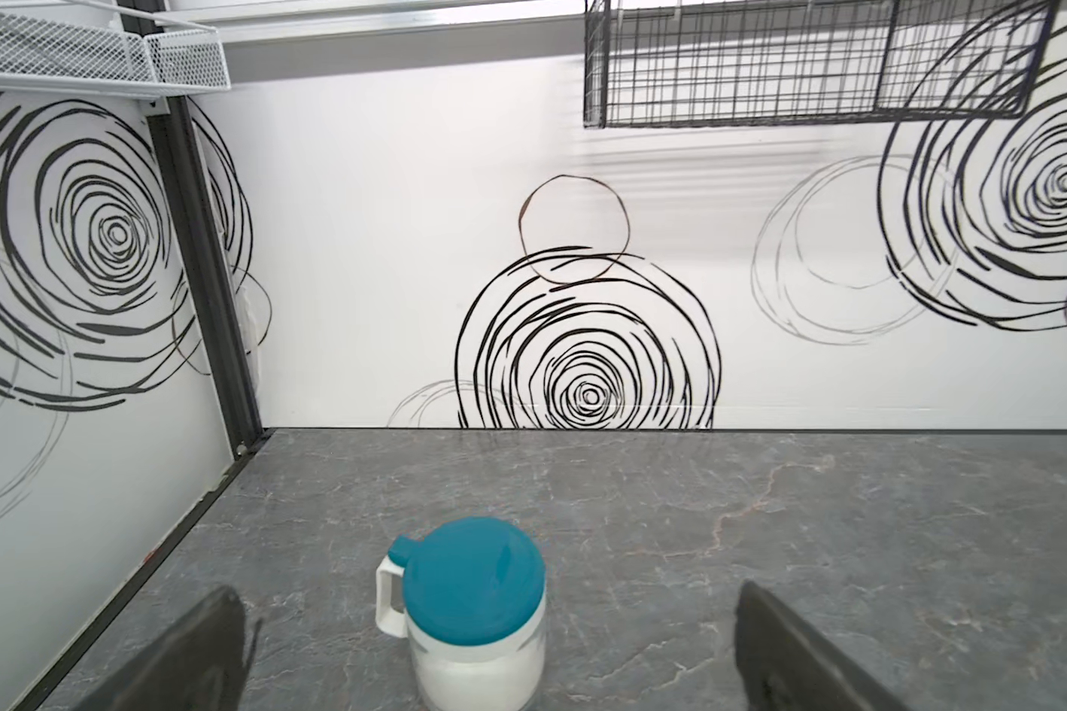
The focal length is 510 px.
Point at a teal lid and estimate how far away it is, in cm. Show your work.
Pixel: (474, 581)
Opposite edges: (404, 601), (542, 561)
Apparent size = sqrt((542 - 404)^2 + (601 - 561)^2) = 144 px
Actual size: about 8.3 cm
Depth = focal length * actual size / apparent size = 510 * 8.3 / 144 = 29.4 cm
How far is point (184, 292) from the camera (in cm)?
56.4
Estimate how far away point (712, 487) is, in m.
0.48
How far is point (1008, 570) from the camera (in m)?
0.38
